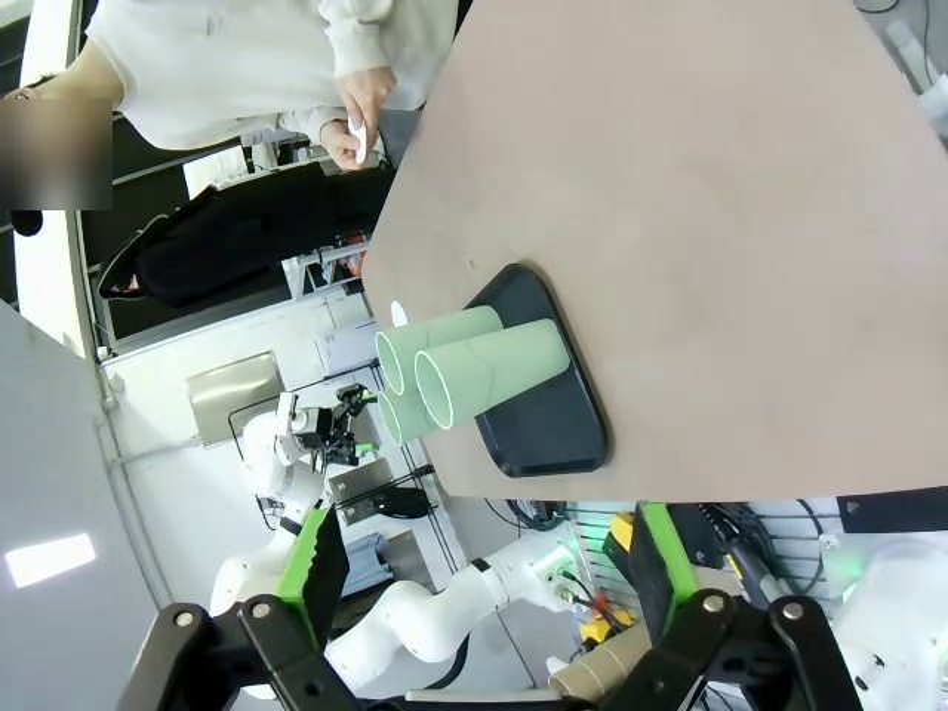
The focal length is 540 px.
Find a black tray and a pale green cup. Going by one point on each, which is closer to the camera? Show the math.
Black tray: at (548, 430), depth ≈ 69.8 cm
Pale green cup: at (468, 376), depth ≈ 53.4 cm
Compare the depths: 53.4 < 69.8
Closer to the camera: pale green cup
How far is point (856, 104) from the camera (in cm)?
23.4
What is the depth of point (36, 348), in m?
2.52
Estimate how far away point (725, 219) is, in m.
0.36
